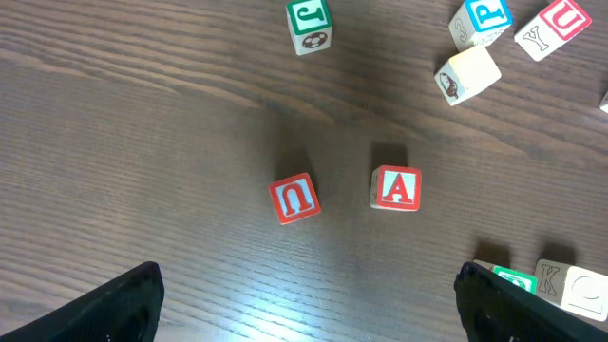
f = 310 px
Set the gripper width for the block seen at 292,190: how wide is it, in mm? Digits only.
30
